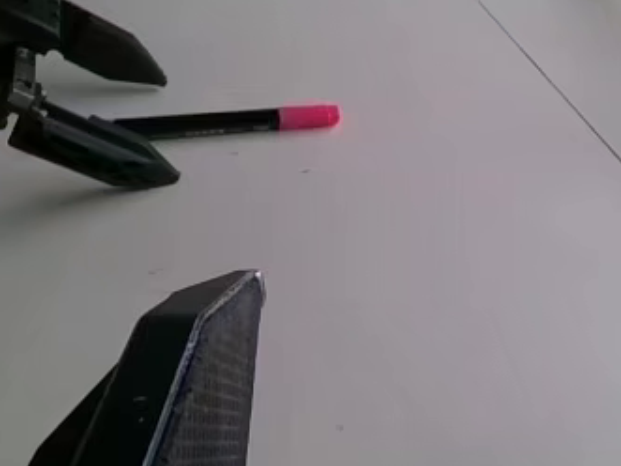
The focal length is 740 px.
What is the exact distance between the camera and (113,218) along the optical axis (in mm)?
335

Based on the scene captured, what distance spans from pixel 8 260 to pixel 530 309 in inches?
8.60

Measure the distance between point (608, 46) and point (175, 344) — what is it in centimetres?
49.0

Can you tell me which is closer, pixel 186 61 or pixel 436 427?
pixel 436 427

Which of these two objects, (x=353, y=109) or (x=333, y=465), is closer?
(x=333, y=465)

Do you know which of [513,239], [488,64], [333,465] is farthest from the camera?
[488,64]

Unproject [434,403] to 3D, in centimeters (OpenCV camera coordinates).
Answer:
(4.6, 6.2, 26.9)

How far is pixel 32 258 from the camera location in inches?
12.42

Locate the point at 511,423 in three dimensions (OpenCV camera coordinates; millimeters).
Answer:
(73, 69, 263)

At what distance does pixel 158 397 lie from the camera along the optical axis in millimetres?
68

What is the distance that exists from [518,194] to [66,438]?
324 millimetres

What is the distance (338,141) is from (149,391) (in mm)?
327

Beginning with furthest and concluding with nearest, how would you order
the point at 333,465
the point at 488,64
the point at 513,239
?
the point at 488,64, the point at 513,239, the point at 333,465

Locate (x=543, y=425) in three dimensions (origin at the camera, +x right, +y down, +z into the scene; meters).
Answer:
(0.084, 0.070, 0.262)

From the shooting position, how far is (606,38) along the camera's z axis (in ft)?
1.65

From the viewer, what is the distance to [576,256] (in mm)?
332

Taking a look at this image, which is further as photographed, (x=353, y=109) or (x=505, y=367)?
(x=353, y=109)

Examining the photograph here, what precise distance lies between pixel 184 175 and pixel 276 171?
1.73 inches

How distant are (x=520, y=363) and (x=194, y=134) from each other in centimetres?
19.9

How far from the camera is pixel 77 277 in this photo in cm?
30.9

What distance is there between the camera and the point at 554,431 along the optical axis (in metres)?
0.26

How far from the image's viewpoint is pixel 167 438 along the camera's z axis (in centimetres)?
6.4

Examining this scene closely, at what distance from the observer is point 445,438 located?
0.26 metres
